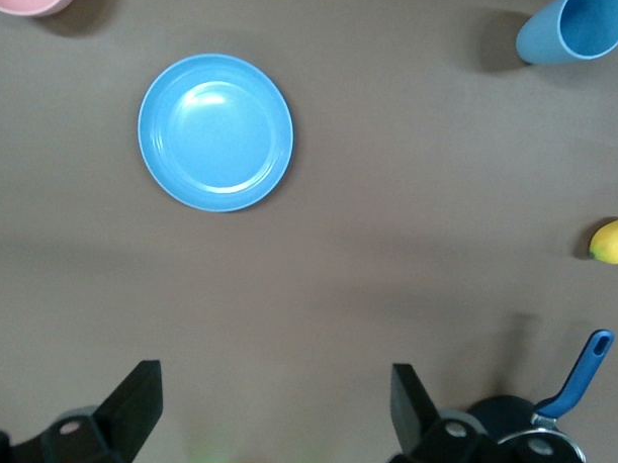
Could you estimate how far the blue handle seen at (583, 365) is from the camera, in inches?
Looks like 21.1 inches.
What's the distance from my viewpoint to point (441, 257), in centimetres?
Close to 57.9 centimetres.
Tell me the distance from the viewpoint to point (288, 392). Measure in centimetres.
62.6 centimetres from the camera.
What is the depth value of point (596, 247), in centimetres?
Its depth is about 55.8 centimetres.
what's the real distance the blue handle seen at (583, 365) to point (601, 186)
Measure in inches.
Around 10.0 inches.
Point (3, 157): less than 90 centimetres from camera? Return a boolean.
true
